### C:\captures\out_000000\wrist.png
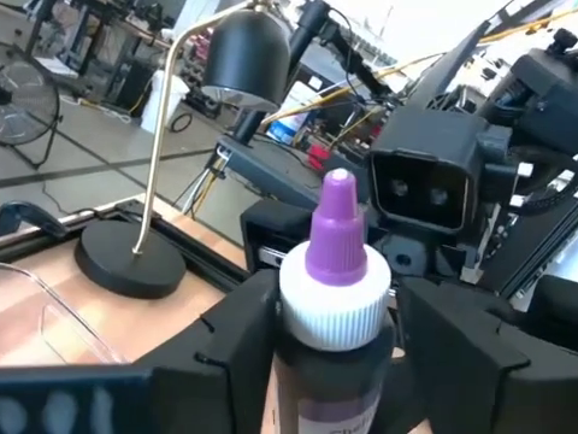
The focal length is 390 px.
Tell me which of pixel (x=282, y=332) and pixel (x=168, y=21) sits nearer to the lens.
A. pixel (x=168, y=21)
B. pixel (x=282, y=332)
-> B
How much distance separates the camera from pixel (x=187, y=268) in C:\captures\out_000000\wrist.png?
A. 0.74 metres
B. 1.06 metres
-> A
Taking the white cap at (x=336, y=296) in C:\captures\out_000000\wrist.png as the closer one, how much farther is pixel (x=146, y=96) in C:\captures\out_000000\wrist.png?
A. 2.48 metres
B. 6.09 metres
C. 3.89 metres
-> C
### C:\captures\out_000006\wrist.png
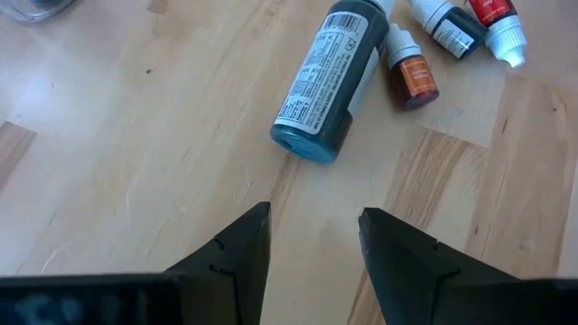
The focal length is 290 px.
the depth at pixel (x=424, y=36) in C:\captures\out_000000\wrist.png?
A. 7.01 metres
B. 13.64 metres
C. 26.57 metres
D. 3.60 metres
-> D
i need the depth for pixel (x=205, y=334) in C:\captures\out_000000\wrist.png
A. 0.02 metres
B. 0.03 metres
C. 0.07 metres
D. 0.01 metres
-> C
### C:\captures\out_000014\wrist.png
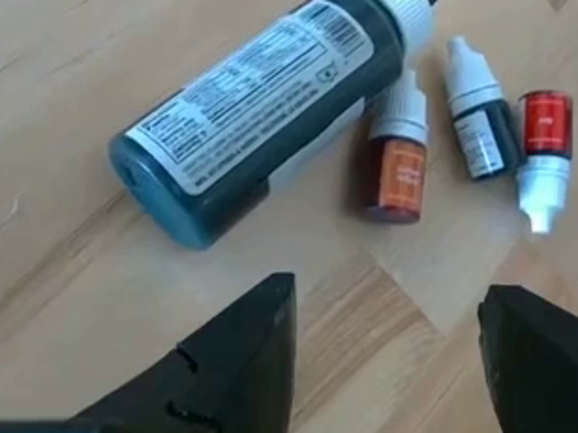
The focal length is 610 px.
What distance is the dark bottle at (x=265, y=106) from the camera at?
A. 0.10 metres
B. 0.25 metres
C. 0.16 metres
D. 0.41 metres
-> C
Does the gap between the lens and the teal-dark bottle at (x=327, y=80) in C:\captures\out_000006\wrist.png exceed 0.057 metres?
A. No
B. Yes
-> B
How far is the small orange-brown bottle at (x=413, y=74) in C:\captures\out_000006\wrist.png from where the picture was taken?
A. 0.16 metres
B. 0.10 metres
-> A
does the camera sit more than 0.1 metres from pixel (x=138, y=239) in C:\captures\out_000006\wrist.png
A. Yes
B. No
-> A
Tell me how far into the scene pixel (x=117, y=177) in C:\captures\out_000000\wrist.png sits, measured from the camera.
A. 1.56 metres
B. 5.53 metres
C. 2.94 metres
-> C
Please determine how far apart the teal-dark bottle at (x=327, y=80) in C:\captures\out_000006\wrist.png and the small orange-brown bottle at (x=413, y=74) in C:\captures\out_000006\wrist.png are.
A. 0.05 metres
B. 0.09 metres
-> A
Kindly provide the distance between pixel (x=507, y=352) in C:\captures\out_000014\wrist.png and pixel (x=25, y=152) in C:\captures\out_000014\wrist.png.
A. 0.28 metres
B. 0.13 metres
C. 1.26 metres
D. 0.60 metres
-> B
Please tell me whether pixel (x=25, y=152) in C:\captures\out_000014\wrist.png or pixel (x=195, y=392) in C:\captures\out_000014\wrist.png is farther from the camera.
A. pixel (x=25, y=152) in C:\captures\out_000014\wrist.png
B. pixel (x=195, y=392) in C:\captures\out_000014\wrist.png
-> A
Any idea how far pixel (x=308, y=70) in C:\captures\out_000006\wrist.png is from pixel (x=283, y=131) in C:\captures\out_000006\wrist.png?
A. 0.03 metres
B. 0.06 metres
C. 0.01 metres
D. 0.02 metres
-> A
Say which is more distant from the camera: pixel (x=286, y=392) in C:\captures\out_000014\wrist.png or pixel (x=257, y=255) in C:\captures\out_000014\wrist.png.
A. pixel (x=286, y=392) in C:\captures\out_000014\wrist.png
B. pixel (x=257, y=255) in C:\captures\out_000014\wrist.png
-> B
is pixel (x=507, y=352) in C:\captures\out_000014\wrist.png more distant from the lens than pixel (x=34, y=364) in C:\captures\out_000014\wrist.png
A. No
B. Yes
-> A
